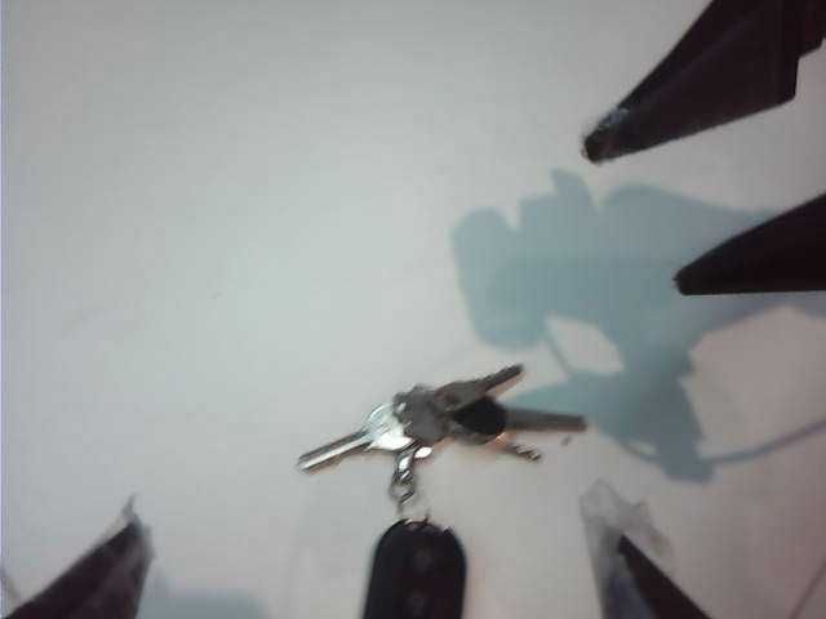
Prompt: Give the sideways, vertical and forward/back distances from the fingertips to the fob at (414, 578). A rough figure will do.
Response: Right: 1 centimeter; down: 11 centimeters; forward: 7 centimeters

